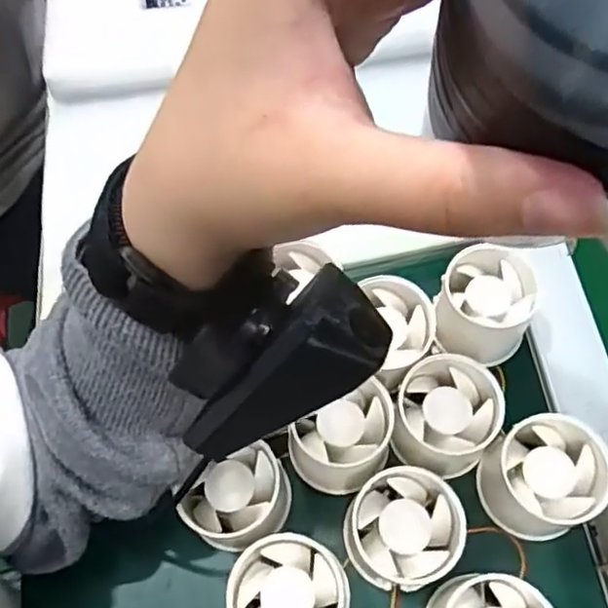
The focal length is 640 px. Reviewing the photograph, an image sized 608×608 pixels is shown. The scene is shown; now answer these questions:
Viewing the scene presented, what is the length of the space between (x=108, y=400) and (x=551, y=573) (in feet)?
0.79

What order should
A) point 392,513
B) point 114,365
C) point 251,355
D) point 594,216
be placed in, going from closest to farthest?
point 594,216 → point 251,355 → point 114,365 → point 392,513

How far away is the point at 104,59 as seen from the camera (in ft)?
1.52

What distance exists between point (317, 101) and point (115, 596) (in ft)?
0.98

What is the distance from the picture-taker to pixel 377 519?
1.002 feet

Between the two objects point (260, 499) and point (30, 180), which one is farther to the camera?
point (30, 180)

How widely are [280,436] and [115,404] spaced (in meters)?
0.14

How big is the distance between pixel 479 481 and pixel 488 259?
12.1 cm

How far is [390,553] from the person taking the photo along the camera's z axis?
0.30 meters

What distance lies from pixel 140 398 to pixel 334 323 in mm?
98

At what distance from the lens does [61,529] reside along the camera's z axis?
275mm

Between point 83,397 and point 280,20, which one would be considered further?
point 83,397

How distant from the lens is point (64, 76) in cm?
46.4

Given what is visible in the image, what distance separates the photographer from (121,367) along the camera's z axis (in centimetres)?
21.9

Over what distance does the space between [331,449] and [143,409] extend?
0.12 metres

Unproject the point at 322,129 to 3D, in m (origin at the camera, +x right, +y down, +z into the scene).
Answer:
(0.004, -0.035, 0.126)

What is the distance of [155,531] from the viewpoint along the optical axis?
1.118 ft

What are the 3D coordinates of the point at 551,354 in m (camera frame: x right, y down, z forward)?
(0.149, 0.030, 0.384)

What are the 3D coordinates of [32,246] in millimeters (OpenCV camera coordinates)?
(-292, -62, 686)

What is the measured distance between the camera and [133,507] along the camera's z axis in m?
0.28

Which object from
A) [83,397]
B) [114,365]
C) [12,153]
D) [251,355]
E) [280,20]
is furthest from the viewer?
[12,153]

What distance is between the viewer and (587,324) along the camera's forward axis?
398mm

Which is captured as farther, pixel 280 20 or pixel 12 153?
pixel 12 153
